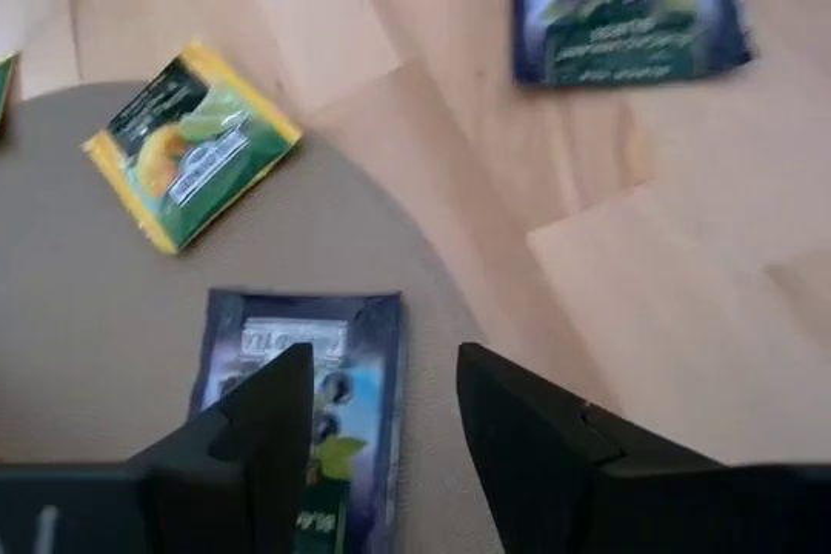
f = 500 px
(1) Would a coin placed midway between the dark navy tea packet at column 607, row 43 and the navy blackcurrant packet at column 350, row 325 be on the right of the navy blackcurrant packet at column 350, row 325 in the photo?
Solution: Yes.
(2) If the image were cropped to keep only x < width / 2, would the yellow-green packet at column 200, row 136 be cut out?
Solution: No.
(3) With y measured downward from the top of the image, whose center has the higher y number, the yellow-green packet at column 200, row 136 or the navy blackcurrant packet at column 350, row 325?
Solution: The navy blackcurrant packet.
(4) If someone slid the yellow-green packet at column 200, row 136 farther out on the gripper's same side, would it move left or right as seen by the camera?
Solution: Left.
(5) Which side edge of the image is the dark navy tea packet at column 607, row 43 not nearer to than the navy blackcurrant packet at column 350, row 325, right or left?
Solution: Left.
